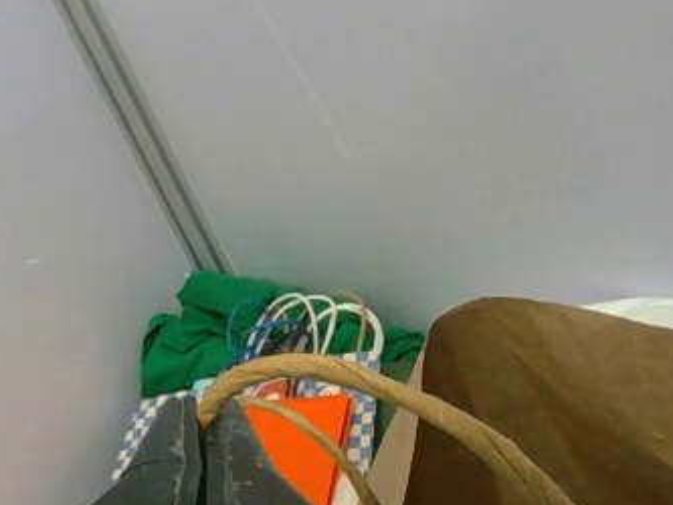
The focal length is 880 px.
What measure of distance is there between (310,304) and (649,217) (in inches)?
12.49

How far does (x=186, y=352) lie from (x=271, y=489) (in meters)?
0.82

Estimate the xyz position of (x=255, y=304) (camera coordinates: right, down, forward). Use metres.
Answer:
(-0.086, 0.054, 0.909)

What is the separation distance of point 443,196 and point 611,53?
0.19m

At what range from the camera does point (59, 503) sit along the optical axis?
82.8 centimetres

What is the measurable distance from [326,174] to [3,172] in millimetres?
315

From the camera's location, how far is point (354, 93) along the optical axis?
803 millimetres

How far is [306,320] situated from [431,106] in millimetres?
242

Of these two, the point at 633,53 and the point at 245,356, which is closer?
the point at 633,53

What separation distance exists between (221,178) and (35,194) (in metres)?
0.20

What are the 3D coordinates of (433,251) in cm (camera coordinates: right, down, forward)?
(8.8, 0.0, 84.6)

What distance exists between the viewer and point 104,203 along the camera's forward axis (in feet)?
2.99

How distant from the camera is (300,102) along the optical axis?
2.747 ft

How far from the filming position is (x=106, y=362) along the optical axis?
89.2cm

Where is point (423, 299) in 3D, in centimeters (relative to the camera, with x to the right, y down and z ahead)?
(8.2, 4.8, 88.3)

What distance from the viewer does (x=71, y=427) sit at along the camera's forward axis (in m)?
0.85

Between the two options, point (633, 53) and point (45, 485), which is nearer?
point (633, 53)

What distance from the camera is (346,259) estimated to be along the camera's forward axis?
2.972 feet

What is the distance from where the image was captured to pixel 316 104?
83.0cm

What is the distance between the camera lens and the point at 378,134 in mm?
811
